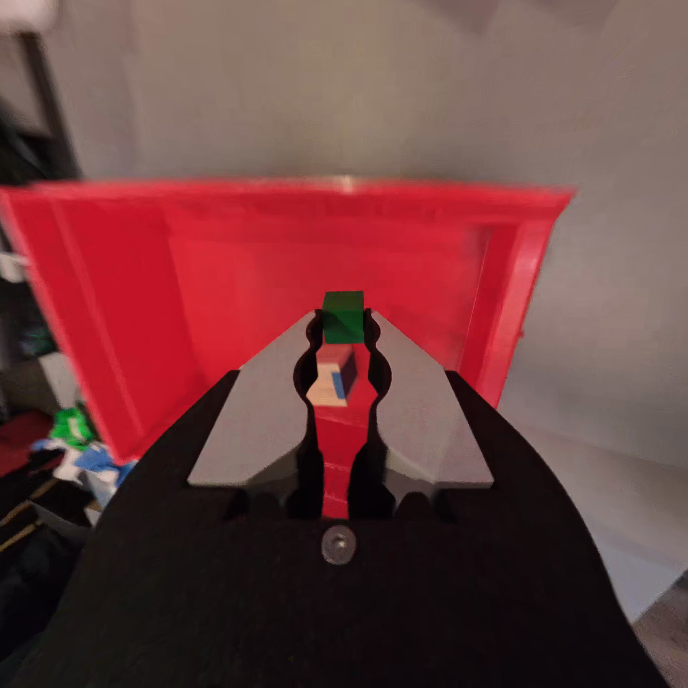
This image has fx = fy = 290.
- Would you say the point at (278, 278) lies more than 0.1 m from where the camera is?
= yep
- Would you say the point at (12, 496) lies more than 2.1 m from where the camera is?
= nope
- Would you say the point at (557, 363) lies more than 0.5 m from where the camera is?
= nope
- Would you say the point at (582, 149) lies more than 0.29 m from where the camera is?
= nope
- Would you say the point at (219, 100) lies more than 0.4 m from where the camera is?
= nope
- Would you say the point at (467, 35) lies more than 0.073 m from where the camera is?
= yep
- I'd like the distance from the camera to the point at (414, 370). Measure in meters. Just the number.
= 0.096
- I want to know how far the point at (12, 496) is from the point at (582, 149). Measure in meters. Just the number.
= 1.379
